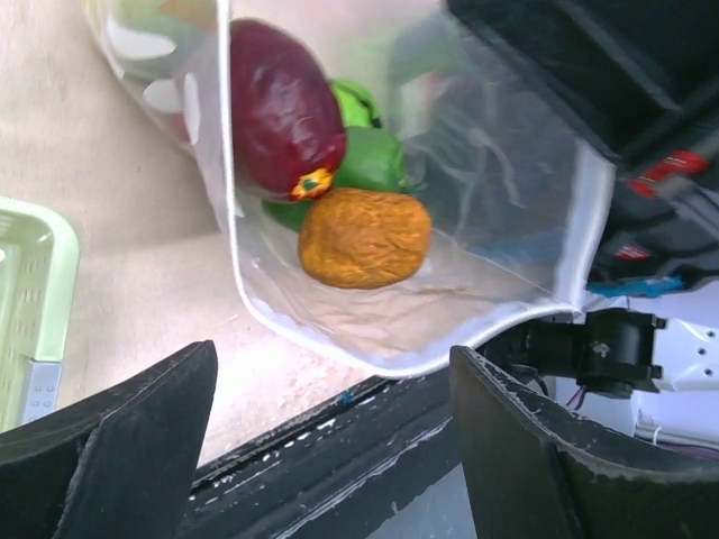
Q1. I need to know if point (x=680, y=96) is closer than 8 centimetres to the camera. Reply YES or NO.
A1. NO

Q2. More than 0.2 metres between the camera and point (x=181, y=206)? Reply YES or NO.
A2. YES

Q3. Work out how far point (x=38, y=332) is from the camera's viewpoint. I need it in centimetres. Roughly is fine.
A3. 20 centimetres

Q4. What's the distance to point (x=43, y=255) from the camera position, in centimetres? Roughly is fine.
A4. 22 centimetres

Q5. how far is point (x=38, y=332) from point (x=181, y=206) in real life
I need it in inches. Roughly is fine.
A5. 6 inches

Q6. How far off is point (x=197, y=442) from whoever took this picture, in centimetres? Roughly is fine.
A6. 12 centimetres

